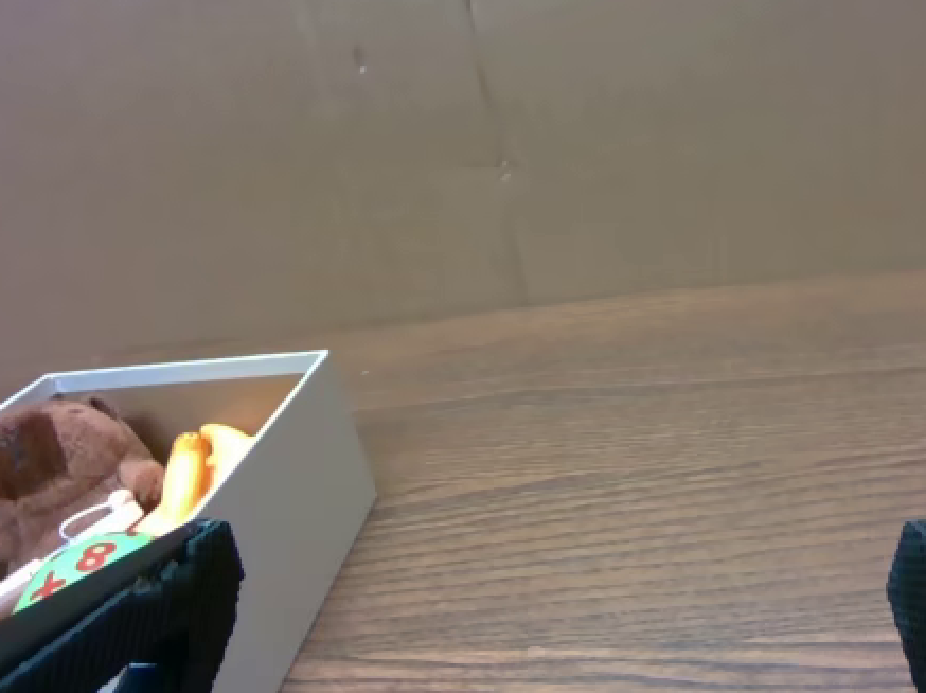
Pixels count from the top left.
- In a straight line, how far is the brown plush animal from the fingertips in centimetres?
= 35.6
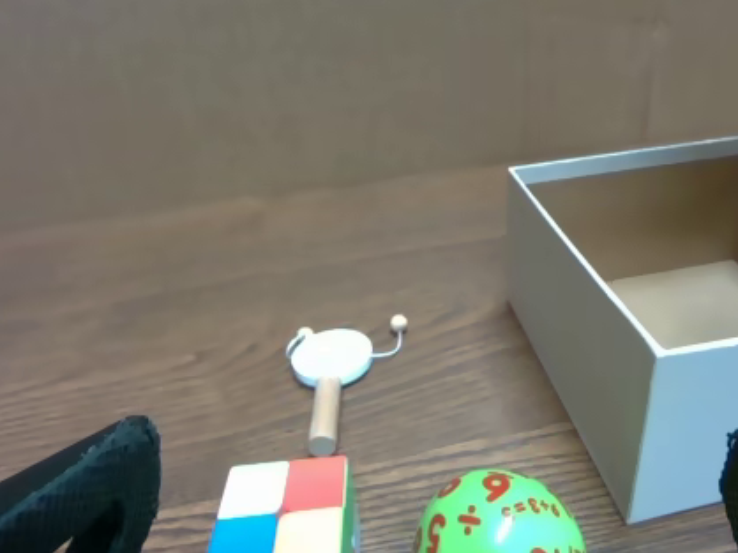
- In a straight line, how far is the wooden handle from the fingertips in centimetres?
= 25.0
